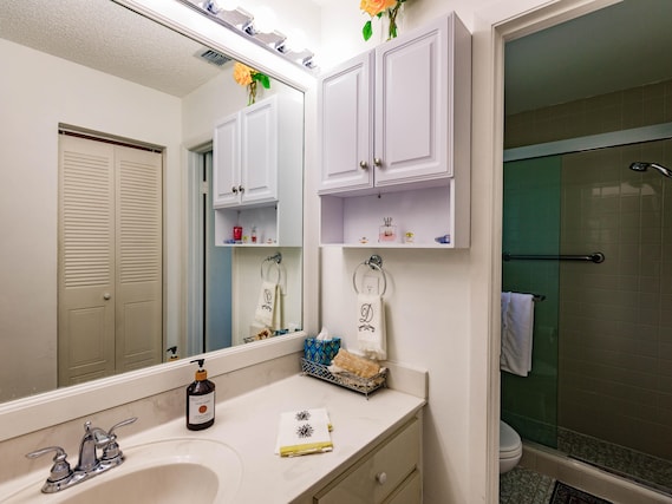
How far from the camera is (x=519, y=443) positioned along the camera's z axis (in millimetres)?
1685

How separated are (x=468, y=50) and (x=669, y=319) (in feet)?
6.86

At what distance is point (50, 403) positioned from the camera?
2.86 feet

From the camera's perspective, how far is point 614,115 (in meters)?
2.12

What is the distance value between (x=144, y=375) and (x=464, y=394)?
1.03 meters

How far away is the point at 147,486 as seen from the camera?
87 centimetres

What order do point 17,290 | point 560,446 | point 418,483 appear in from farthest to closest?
point 560,446 > point 418,483 > point 17,290

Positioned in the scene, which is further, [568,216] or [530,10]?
[568,216]

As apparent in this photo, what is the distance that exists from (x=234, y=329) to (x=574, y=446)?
7.58 ft

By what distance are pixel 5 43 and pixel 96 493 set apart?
1.08 m

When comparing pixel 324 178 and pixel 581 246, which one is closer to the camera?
pixel 324 178

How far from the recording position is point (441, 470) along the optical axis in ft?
4.06

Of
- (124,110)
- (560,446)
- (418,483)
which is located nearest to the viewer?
(124,110)

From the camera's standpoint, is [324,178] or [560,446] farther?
[560,446]

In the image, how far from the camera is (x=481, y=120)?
1106 mm

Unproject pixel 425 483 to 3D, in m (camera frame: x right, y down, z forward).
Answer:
(0.34, 0.87, 1.28)

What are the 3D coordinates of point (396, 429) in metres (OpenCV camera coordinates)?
(0.20, 0.57, 1.10)

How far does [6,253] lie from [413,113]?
1.16 metres

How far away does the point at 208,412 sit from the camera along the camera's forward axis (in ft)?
3.44

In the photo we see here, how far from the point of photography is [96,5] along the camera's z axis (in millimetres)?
980

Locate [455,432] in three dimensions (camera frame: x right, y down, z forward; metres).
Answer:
(0.43, 0.64, 1.20)

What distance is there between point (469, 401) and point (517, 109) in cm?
218

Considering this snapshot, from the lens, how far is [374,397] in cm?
125
